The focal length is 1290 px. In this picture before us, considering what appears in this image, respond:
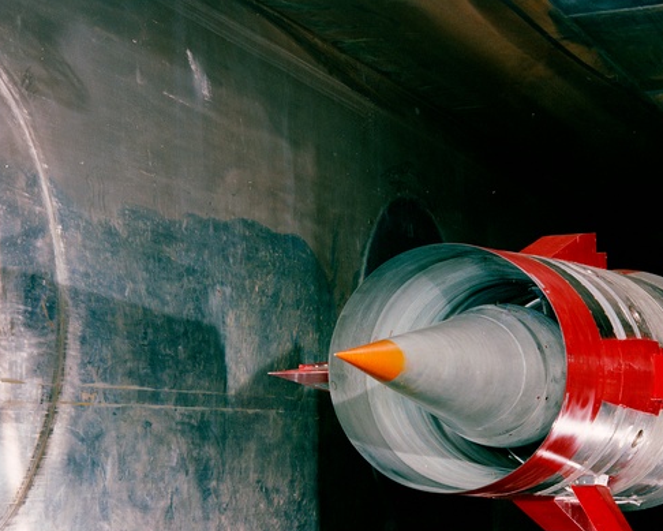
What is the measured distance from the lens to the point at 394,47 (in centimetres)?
544

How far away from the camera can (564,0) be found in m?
4.87

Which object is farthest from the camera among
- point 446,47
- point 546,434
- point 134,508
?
point 446,47

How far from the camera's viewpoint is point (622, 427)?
3481 mm

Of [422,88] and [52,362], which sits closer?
[52,362]

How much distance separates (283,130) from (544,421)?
6.69 feet

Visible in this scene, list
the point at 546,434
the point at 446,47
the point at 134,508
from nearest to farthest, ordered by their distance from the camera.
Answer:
the point at 546,434, the point at 134,508, the point at 446,47

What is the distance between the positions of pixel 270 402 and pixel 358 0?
1525 millimetres

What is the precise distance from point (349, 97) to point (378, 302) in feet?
6.94

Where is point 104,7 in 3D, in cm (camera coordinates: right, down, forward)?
(-70, -79, 400)

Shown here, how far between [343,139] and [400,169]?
620 millimetres

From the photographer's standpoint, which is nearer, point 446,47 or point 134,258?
point 134,258

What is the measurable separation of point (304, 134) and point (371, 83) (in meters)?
0.72

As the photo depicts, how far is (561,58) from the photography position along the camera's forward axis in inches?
222

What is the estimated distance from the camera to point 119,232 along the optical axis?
395 centimetres

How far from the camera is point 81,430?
3724 mm

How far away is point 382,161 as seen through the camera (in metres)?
5.92

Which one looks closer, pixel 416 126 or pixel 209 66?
pixel 209 66

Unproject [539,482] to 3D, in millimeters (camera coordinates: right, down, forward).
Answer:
(545, 568, 3354)

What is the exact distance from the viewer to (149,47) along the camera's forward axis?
4.22 metres

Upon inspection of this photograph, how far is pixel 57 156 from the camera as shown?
3.71m

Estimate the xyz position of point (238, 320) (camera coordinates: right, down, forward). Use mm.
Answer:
(-334, 195, 4589)

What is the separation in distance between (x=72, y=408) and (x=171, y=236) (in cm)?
77
